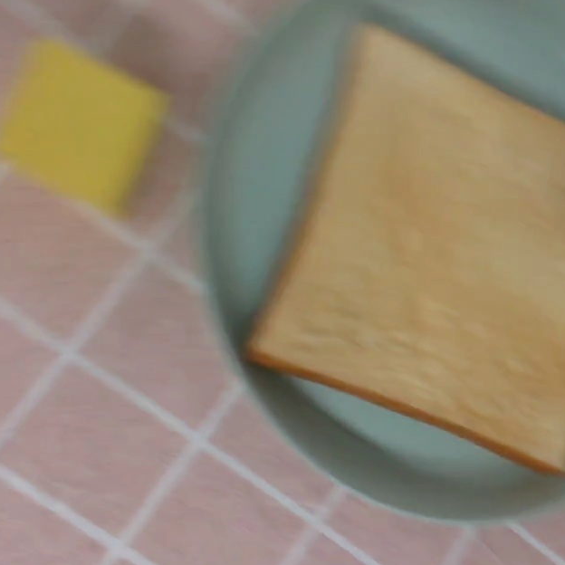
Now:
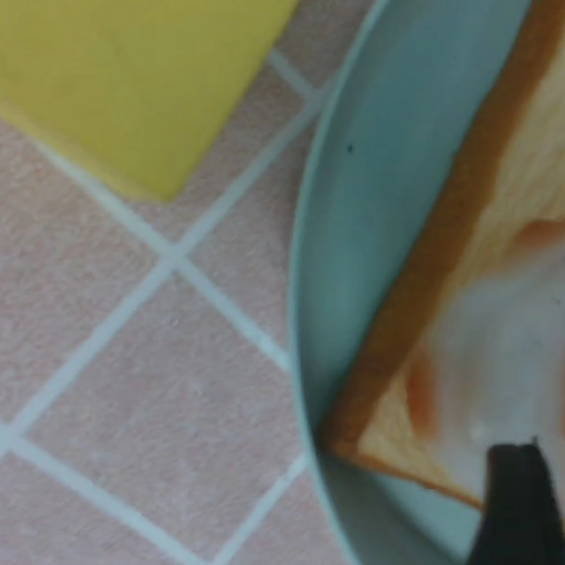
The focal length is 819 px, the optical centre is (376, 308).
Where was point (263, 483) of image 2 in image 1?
[223, 386]
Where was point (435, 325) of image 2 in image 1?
[302, 271]
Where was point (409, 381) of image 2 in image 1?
[289, 306]
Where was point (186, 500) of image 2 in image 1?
[173, 396]
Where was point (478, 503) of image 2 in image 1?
[346, 382]
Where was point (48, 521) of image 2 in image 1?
[92, 406]
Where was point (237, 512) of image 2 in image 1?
[207, 405]
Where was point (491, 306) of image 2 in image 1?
[338, 257]
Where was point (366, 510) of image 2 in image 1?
[286, 398]
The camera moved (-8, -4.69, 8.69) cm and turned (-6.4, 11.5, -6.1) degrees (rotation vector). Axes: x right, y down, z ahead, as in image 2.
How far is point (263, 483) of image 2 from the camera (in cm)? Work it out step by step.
Same point in image 1: (223, 386)
Lens distortion: small
Without the rotation = (223, 386) rotated by (6.4, -11.5, 6.1) degrees = (42, 269)
Shift in x = 42 - 263 = -221 px
Pixels from centre = 42 - 376 = -334 px
Depth = (focal length * move right - pixels from centre * move ahead) / shift = (819 * (-8) - (-334) * 8.69) / (-221) = (-6552 - (-2902.46)) / (-221) = -3649.54 / (-221) = 16.5 cm
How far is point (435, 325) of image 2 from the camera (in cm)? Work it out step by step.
Same point in image 1: (302, 271)
Lens distortion: small
Without the rotation = (302, 271) rotated by (6.4, -11.5, 6.1) degrees = (139, 158)
Shift in x = 139 - 435 = -296 px
Pixels from centre = 139 - 376 = -237 px
Depth = (focal length * move right - pixels from centre * move ahead) / shift = (819 * (-8) - (-237) * 8.69) / (-296) = (-6552 - (-2059.53)) / (-296) = -4492.47 / (-296) = 15.2 cm
